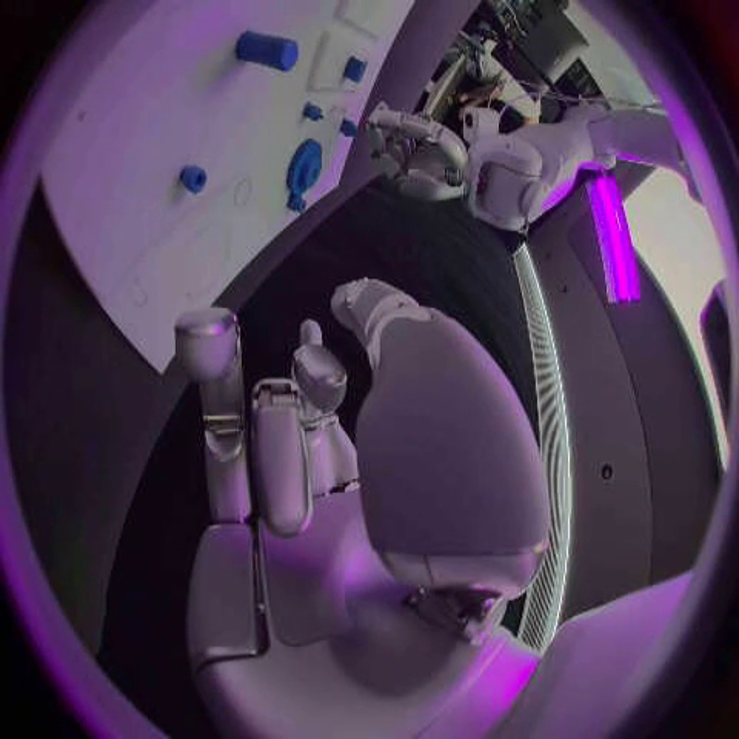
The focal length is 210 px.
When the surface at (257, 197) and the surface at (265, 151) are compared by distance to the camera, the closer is the surface at (265, 151).
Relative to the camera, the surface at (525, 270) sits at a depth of 1675 mm.
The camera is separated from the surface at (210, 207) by 125 mm.
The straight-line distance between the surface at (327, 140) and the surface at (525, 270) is 2328 mm.
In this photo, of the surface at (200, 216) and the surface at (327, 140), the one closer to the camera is the surface at (200, 216).
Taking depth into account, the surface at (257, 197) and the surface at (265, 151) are 45 mm apart.
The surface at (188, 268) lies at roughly 138 mm from the camera.
